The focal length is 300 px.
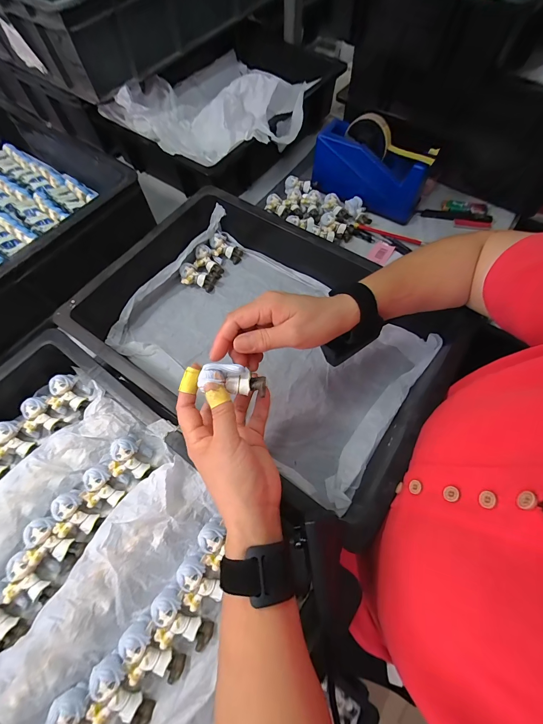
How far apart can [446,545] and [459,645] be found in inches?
2.09

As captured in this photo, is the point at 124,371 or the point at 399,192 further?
the point at 399,192

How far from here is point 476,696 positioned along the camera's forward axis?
16.2 cm

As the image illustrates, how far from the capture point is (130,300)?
451 millimetres

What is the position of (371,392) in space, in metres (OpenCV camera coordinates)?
(0.138, 0.042, 0.413)

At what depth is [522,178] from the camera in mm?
547

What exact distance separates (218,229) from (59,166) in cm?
34.7

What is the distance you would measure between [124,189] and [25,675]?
1.846 ft

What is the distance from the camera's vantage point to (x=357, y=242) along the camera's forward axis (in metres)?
0.524

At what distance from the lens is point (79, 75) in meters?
0.494

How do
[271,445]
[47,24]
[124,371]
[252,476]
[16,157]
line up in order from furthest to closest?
[16,157], [47,24], [271,445], [124,371], [252,476]

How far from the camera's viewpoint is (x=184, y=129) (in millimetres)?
587

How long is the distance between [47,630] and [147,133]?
0.737 m

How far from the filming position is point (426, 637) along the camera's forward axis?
0.648 ft

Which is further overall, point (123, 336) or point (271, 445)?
point (123, 336)

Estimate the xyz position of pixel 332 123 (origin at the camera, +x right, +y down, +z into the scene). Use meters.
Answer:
(0.101, -0.393, 0.493)

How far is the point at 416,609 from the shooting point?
0.210 meters

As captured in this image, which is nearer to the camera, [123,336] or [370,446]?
[370,446]

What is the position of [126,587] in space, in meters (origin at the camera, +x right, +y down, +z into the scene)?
(-0.141, 0.220, 0.291)

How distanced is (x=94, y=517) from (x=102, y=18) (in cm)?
68.2

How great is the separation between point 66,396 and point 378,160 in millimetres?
568

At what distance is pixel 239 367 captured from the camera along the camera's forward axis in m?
0.270

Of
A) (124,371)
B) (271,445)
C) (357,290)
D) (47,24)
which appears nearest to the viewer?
(357,290)
